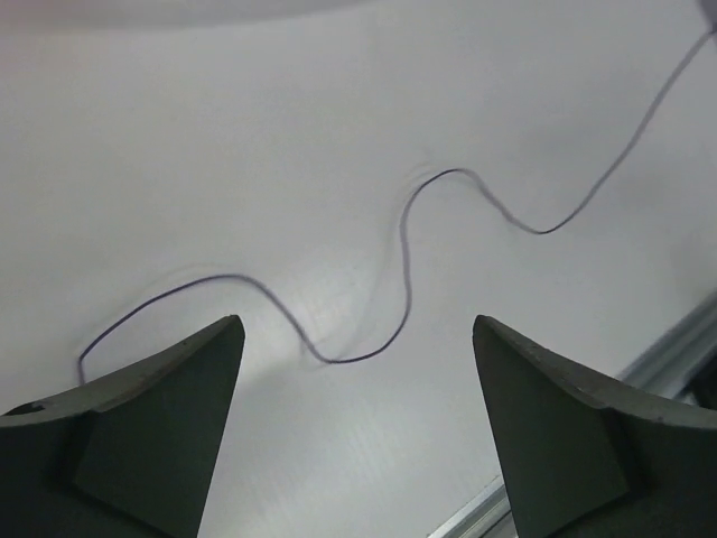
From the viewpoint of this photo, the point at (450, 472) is 0.293 meters away.
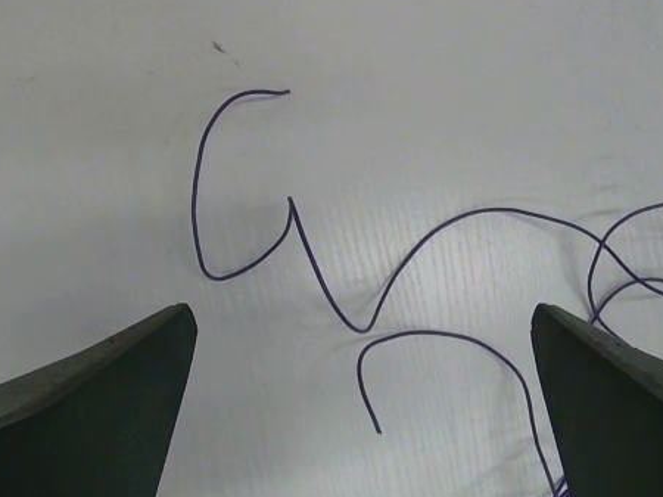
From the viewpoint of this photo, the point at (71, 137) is 0.266 meters away.
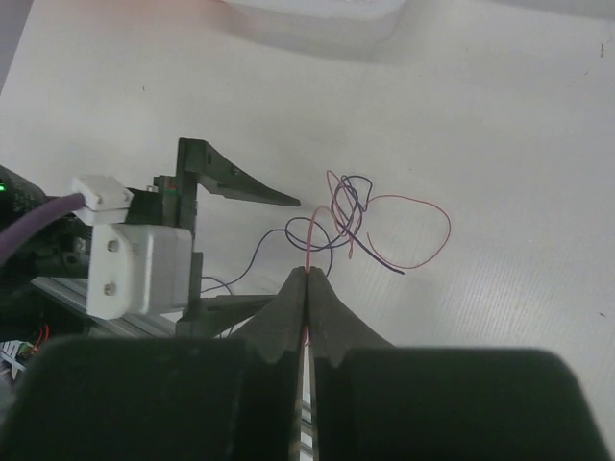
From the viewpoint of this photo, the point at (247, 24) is 0.477 meters away.
